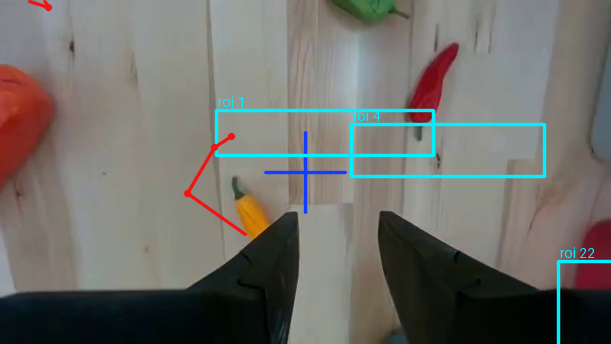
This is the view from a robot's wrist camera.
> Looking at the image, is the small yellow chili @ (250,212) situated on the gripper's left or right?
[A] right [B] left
[B] left
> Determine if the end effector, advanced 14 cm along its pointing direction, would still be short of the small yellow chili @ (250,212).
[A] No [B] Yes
[A] No
